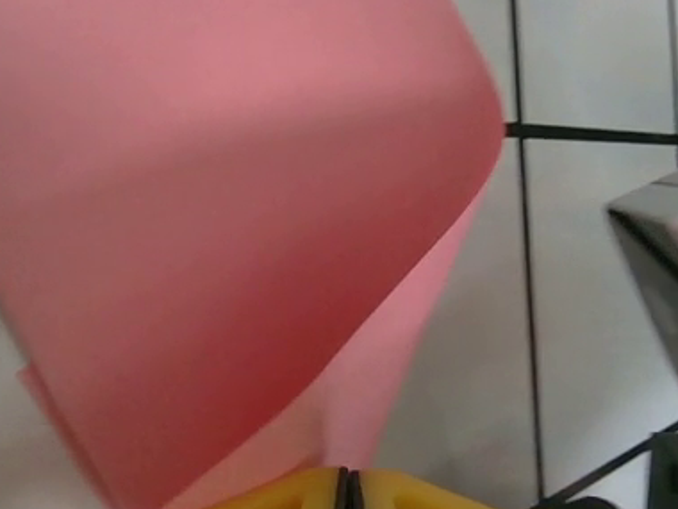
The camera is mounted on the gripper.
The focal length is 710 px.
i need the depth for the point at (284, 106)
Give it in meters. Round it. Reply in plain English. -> The range from the camera to the point at (284, 106) is 0.13 m.
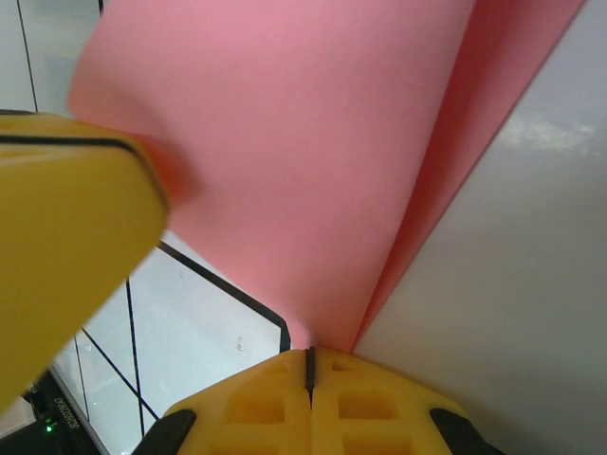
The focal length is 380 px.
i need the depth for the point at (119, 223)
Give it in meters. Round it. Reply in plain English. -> The range from the camera to the point at (119, 223) is 0.05 m.
